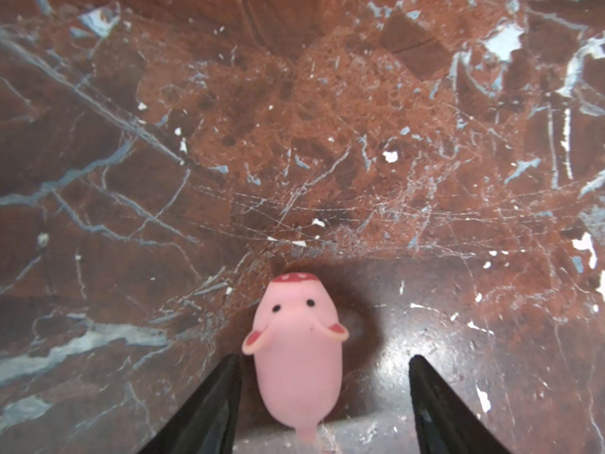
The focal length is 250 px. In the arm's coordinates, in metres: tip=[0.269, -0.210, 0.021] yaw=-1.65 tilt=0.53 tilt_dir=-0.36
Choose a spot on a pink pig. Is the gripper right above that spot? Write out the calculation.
Pink pig: pixel (296, 350)
Where the gripper would land: (327, 369)
Error right in the picture ~ -0.012 m
Error up in the picture ~ 0.012 m
Picture right, in the arm's axes = (cos(yaw), sin(yaw)) = (cos(-1.65), sin(-1.65)) = (-0.079, -0.997)
Picture up, in the arm's axes = (-sin(yaw), cos(yaw)) = (0.997, -0.079)
Move = error right * picture right + error up * picture up = -0.012 * (-0.079, -0.997) + 0.012 * (0.997, -0.079) = (0.013, 0.011) m
Goal = tip + move = (0.269, -0.210) + (0.013, 0.011) = (0.282, -0.199) m
Distance to move = sqrt(0.013**2 + 0.011**2) = 0.017 m
Lined up (within 0.02 m)? 0.017 < 0.02, so yes
